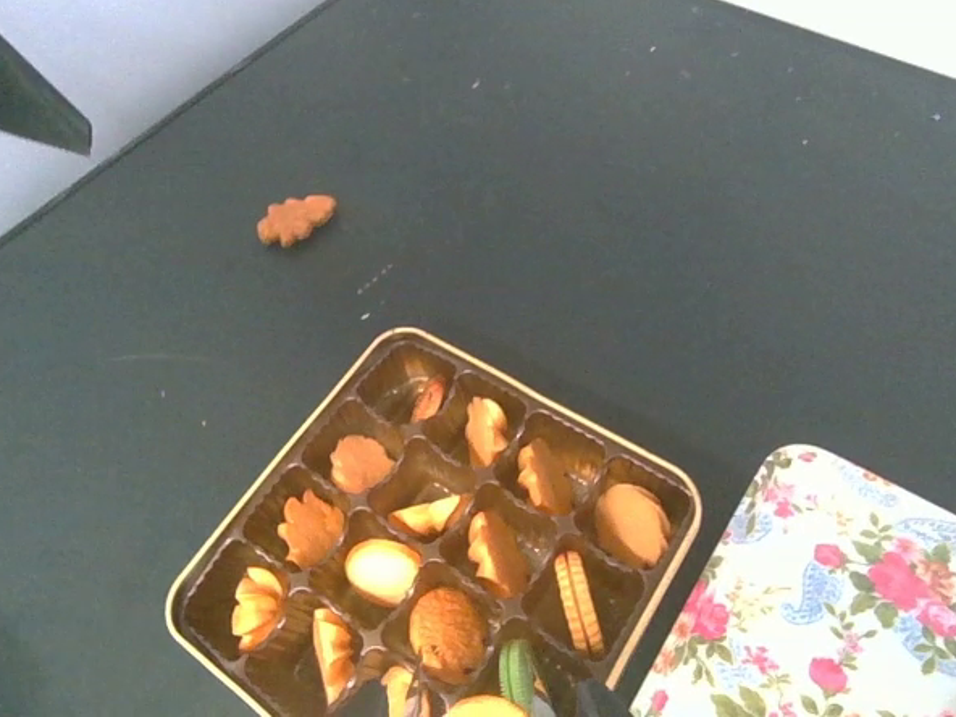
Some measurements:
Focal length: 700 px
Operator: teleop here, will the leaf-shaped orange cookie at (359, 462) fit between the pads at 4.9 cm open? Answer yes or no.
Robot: yes
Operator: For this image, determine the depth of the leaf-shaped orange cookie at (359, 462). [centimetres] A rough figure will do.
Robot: 36 cm
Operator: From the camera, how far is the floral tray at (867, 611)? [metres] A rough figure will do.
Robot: 0.32 m
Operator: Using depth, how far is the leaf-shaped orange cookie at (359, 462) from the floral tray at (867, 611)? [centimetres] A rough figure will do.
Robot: 25 cm
